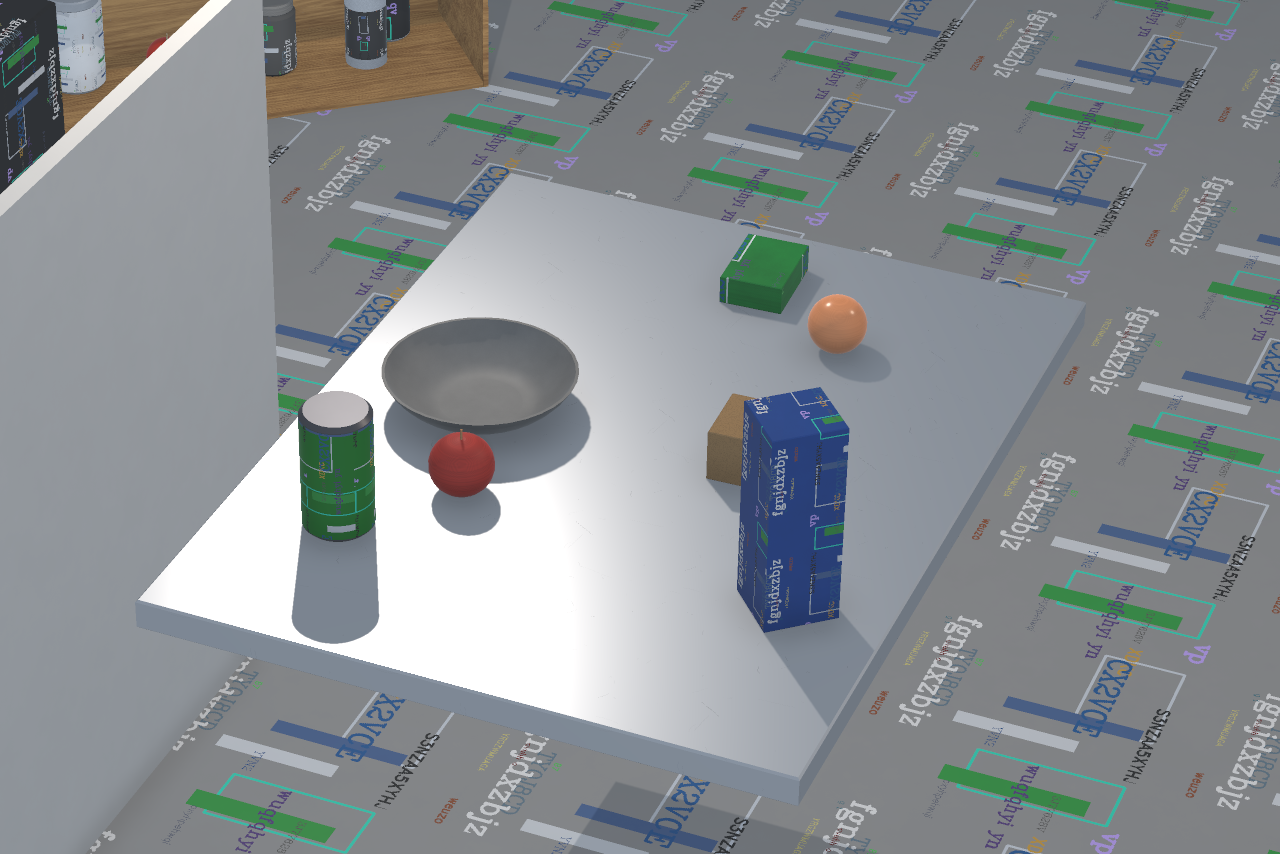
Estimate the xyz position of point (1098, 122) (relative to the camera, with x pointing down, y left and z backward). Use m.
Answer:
(-0.420, -0.632, -5.471)

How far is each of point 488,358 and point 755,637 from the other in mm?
481

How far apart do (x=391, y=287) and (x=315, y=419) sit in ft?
5.375

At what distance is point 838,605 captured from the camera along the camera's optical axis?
3.423 m

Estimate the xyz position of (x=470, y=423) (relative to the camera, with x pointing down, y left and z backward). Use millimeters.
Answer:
(-3, 154, -3602)

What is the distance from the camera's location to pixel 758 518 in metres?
3.370

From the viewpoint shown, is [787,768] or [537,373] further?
[537,373]

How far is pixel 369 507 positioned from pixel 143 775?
0.845 metres

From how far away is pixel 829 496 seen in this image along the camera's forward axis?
3353 millimetres

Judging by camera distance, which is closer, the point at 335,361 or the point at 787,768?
the point at 787,768

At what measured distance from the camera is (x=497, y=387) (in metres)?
3.715

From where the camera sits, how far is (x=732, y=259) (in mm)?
3864

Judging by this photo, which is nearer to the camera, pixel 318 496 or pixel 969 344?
pixel 318 496

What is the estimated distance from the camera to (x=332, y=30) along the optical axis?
18.490ft

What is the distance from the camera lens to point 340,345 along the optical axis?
195.56 inches

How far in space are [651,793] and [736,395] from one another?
754 mm

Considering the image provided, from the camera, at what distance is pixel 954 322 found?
12.569 feet
